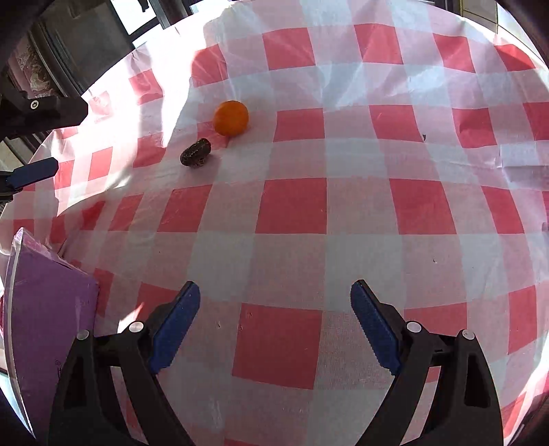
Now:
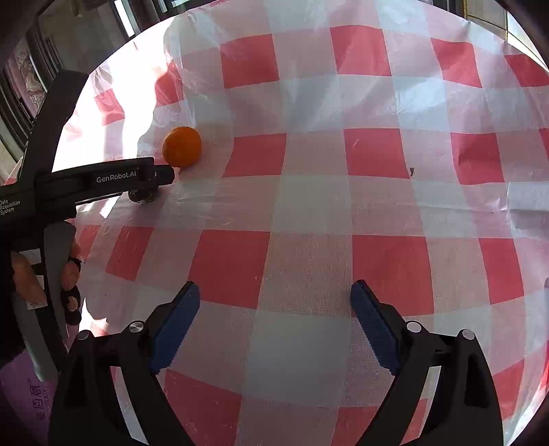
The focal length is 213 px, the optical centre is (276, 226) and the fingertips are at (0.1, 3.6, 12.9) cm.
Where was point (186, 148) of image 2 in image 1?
[235, 119]
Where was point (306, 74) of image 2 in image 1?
[336, 61]
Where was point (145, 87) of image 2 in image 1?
[188, 68]
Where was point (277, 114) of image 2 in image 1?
[314, 92]
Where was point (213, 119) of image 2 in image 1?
[257, 96]
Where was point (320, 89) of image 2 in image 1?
[348, 73]
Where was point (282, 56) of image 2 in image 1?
[316, 46]
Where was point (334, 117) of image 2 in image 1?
[360, 96]
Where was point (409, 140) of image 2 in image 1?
[420, 114]
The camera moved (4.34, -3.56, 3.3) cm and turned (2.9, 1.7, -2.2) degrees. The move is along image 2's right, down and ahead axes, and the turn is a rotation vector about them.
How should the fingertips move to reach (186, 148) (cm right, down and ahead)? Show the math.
Same point in image 1: (235, 119)
Lens distortion: too large to triangulate
Estimated depth ≈ 19.8 cm
Right of the camera ≈ -9.4 cm
Down from the camera ≈ -8.3 cm
From the fingertips = (right, down, depth) - fingertips = (-9.4, -8.3, 19.8) - (0.1, 3.6, 12.9) = (-9.5, -11.9, 6.9) cm
Between the fingers? no
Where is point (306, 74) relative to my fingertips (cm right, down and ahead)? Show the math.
Same point in image 1: (336, 61)
Lens distortion: too large to triangulate
Estimated depth ≈ 16.3 cm
Right of the camera ≈ 2.9 cm
Down from the camera ≈ -14.5 cm
From the fingertips = (right, down, depth) - fingertips = (2.9, -14.5, 16.3) - (0.1, 3.6, 12.9) = (2.8, -18.1, 3.4) cm
Between the fingers? no
